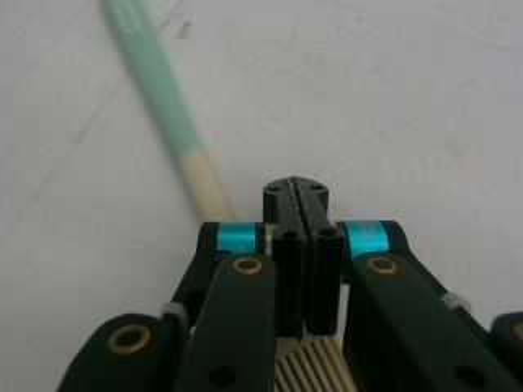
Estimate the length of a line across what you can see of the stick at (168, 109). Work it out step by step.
Actual size ≈ 1.3 cm
Edges: (153, 116), (184, 102)
Apparent size = sqrt((184 - 153)^2 + (116 - 102)^2) = 34 px
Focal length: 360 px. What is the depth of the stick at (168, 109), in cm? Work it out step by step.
Distance from the camera = focal length * actual size / apparent size = 360 * 1.3 / 34 = 13.8 cm
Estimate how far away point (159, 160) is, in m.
0.124
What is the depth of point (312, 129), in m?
0.129
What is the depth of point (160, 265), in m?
0.109
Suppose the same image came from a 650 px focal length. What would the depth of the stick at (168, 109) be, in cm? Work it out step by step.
Distance from the camera = focal length * actual size / apparent size = 650 * 1.3 / 34 = 24.9 cm
